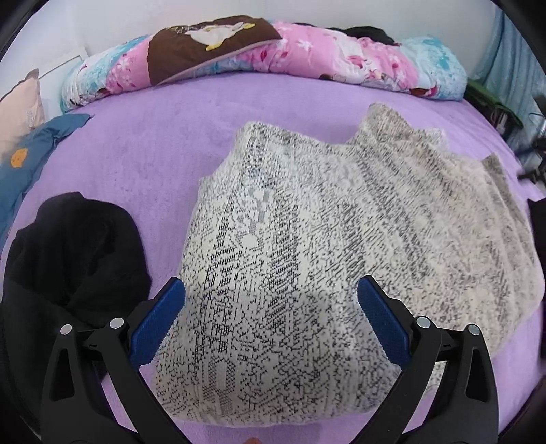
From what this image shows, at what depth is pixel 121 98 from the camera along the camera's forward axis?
0.513m

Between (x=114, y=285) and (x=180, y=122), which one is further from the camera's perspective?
(x=180, y=122)

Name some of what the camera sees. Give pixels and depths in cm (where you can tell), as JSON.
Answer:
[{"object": "purple bed", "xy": [143, 137], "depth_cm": 34.0}, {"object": "speckled grey-and-white knit sweater", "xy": [307, 260]}]

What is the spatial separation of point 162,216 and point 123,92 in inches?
29.42

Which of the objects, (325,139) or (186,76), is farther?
(186,76)

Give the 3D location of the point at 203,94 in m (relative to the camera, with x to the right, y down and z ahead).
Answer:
(-0.176, -0.336, 0.459)

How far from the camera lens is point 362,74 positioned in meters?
0.507

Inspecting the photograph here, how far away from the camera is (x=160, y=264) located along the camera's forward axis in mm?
186

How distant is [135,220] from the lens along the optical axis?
0.218 meters

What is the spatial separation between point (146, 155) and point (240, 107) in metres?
0.220

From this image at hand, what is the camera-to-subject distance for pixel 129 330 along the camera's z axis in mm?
60

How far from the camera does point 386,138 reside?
0.248m

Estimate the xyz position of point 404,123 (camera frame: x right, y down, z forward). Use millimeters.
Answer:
(196, -144, 235)

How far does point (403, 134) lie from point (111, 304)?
40.1 centimetres

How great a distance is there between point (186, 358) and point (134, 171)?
0.984ft

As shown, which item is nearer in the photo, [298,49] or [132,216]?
[132,216]

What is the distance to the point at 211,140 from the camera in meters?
0.320

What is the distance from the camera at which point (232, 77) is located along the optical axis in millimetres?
545
